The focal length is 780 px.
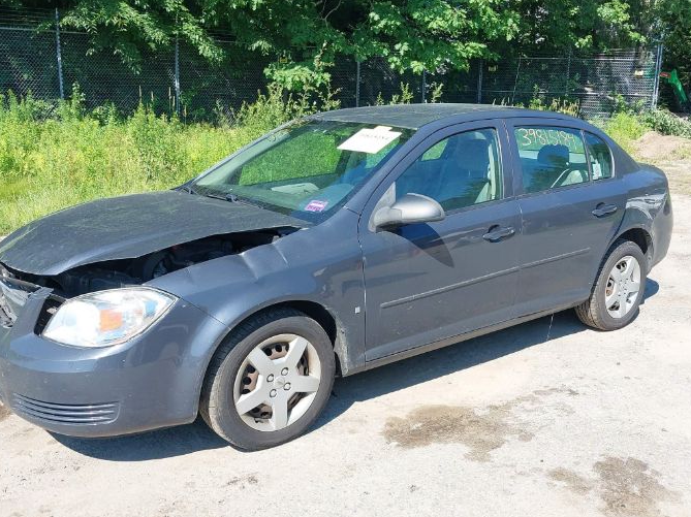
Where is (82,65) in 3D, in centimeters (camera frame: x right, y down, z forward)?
(-587, -430, 1767)

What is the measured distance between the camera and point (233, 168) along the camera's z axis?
17.2ft

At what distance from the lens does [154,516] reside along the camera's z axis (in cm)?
337

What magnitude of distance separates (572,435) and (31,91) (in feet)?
52.2

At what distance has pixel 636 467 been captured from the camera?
149 inches

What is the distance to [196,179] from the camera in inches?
208

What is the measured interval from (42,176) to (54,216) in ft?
19.2

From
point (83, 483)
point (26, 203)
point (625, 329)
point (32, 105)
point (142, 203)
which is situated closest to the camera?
point (83, 483)

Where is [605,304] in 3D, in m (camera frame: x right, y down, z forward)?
(1.90, 0.34, 5.65)

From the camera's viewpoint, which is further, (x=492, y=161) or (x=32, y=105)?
(x=32, y=105)

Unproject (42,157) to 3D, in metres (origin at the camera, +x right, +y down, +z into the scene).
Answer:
(-4.09, -1.37, 10.70)

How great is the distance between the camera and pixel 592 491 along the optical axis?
3.56 m

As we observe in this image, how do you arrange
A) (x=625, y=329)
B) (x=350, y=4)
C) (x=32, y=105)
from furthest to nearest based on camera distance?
(x=350, y=4) > (x=32, y=105) > (x=625, y=329)

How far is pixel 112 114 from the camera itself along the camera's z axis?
15213 millimetres

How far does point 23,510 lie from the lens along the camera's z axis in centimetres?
342

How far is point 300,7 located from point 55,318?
16.4 m

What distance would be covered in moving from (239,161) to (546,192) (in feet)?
6.73

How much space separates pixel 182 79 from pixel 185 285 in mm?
16281

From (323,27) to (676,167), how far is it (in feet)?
29.1

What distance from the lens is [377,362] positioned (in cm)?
432

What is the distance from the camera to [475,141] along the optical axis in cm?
481

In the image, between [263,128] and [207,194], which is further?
[263,128]

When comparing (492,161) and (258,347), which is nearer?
(258,347)
